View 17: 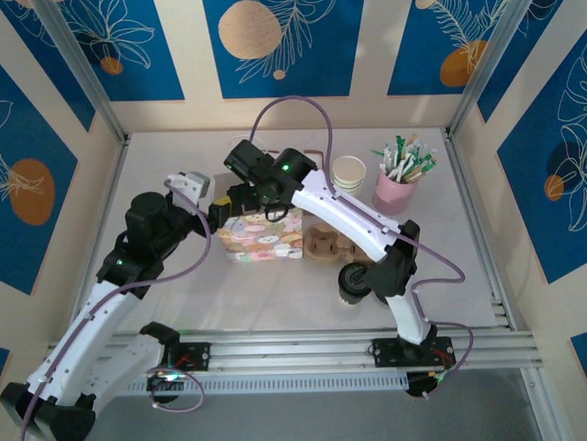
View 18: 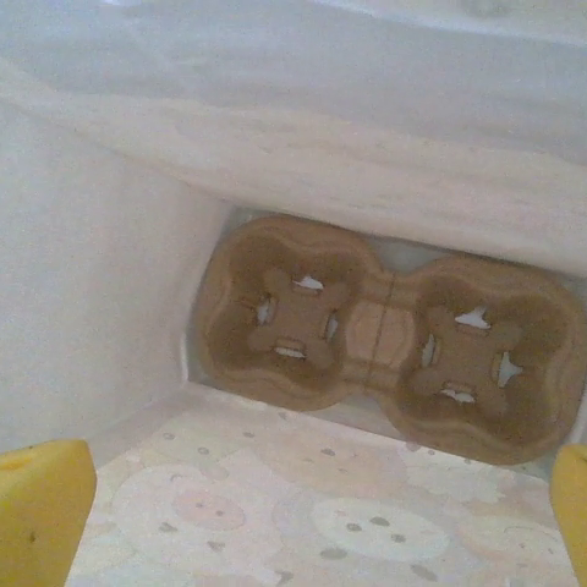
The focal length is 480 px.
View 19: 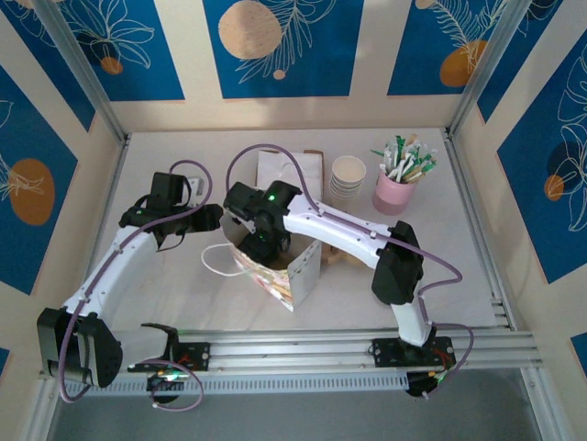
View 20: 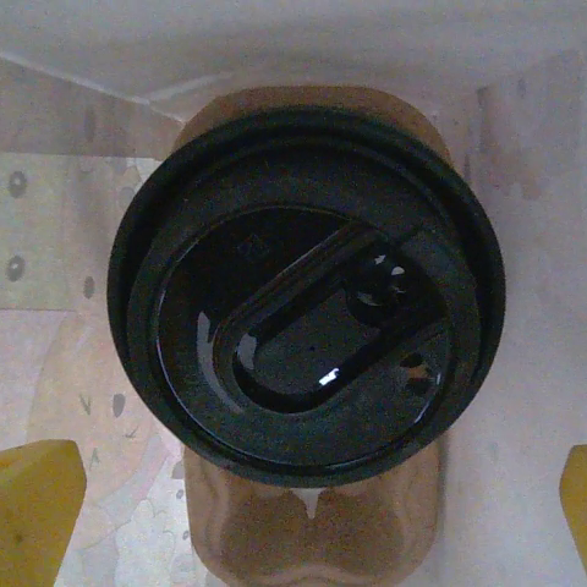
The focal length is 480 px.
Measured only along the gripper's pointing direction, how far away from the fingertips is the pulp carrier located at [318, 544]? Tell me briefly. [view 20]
Approximately 8.1 centimeters.

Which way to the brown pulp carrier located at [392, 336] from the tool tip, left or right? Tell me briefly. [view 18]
Should be right.

